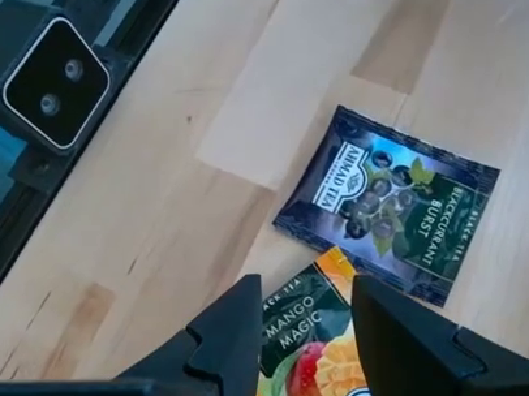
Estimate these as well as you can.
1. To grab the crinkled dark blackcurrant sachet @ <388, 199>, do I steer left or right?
Right.
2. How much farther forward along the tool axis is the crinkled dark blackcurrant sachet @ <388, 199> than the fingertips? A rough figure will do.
7 cm.
